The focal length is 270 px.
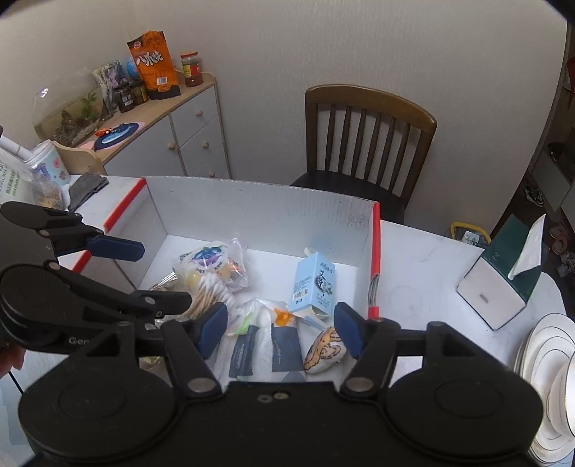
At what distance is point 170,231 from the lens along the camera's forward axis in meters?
0.367

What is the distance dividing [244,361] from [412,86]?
3.005 feet

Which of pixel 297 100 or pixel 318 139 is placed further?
pixel 318 139

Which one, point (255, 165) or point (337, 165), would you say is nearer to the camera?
point (337, 165)

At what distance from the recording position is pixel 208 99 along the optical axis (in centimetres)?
86.3

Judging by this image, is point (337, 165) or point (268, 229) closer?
point (268, 229)

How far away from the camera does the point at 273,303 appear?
0.263m

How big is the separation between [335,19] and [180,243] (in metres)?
0.806

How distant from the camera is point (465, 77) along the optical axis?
58.9 centimetres

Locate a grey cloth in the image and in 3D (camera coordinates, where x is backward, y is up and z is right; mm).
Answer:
(88,189), at (-460, 122, -420)

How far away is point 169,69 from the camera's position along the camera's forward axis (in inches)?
27.19

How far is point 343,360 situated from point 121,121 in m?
0.869

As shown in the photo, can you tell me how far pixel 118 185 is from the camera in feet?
1.547

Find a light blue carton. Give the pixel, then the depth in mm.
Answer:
[314,284], 265 mm

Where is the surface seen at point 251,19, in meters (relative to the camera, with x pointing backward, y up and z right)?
(-0.661, 0.763, -0.105)

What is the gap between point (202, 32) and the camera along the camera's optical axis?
0.722 m

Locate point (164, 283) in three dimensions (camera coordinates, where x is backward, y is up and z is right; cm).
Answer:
(-27.6, -4.2, -13.1)

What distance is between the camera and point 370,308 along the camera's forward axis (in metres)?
0.183

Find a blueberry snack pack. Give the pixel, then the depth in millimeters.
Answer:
[212,260], 277 millimeters

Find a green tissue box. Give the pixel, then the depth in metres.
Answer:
(503, 284), 0.224 metres

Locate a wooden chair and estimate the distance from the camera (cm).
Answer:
(358, 145), 91.5 cm

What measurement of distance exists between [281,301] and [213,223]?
13.3 cm
